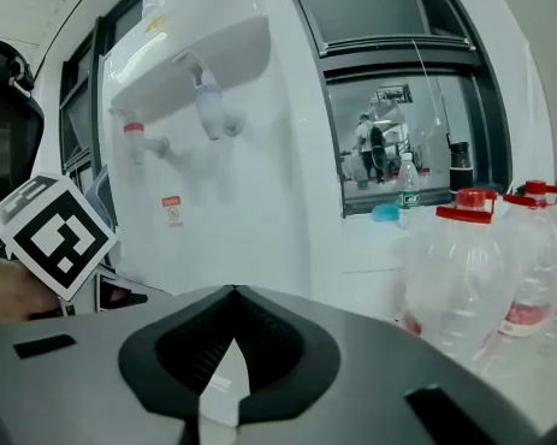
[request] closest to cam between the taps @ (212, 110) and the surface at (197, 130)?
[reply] The taps @ (212, 110).
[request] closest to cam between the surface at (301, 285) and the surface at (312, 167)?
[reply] The surface at (312, 167).
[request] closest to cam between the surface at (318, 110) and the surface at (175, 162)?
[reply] The surface at (318, 110).
